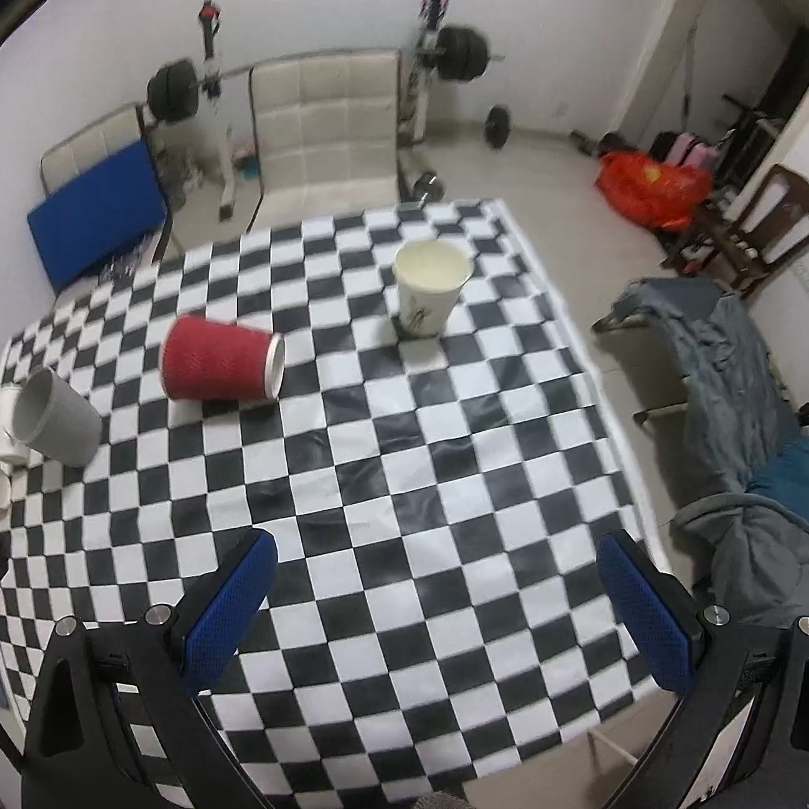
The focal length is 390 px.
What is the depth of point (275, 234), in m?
0.465
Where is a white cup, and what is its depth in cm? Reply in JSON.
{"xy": [430, 290], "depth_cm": 34.4}
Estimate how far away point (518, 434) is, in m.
0.396
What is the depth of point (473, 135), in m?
2.024
